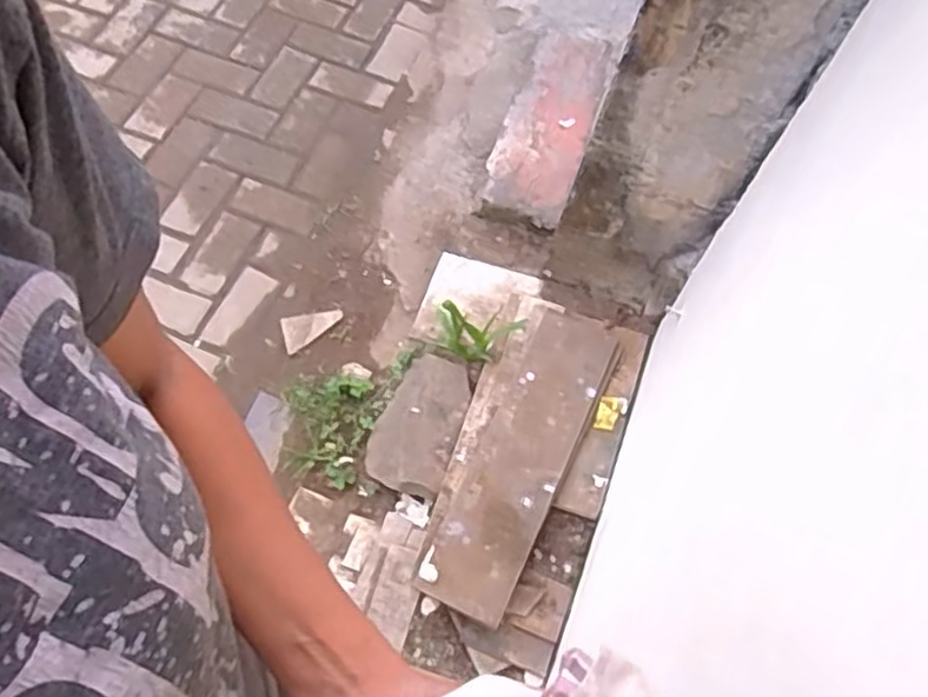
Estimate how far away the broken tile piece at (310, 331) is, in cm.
161.4
